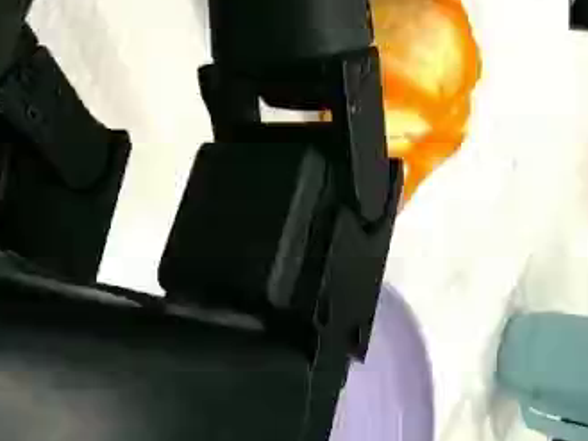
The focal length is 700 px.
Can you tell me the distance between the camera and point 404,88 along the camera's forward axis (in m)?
0.240

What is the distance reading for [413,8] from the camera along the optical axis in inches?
9.46

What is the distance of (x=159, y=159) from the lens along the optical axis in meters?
0.214

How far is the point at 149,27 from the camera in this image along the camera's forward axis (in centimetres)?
20.5

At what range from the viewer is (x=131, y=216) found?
0.211 m

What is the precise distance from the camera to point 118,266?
20.9cm
